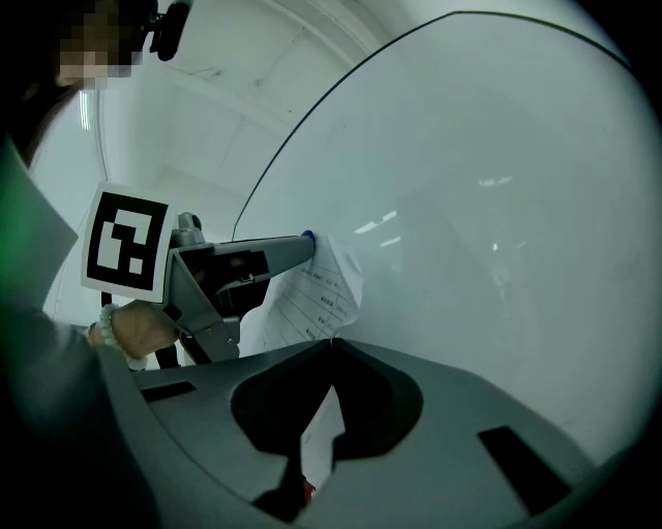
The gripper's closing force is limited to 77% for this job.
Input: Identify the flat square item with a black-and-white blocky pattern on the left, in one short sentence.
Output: It is a fiducial marker tag.
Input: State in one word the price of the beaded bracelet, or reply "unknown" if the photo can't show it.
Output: Unknown
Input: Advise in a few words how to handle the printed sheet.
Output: Grip gently by the edge, avoid tearing.
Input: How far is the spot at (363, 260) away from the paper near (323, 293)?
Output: about 51 millimeters
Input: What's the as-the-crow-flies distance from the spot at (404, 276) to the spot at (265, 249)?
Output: about 112 millimeters
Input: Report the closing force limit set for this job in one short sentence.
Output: The closing force limit is 77%.
